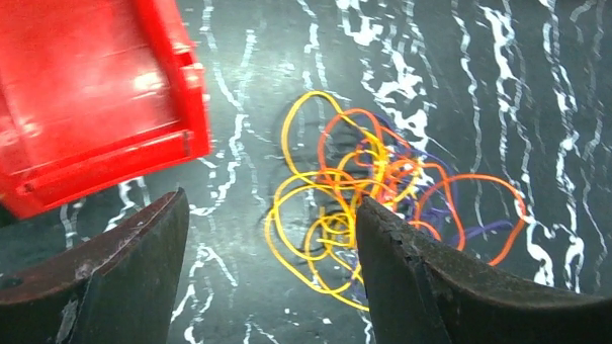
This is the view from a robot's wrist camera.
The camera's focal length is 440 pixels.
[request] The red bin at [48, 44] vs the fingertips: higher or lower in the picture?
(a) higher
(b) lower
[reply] (a)
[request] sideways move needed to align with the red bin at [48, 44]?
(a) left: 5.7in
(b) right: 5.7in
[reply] (a)
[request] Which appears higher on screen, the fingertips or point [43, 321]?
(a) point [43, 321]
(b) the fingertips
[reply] (b)
